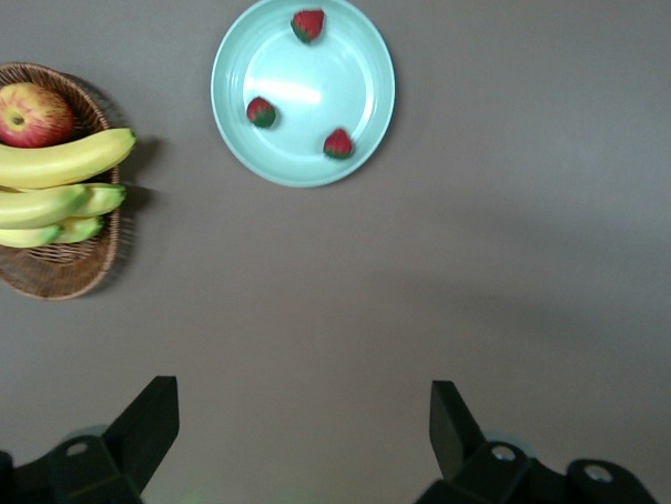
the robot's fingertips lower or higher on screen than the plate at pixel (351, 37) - lower
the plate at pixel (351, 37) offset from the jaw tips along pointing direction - 31cm
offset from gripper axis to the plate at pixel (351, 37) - right by 3cm; up by 25cm
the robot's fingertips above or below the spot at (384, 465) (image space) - above
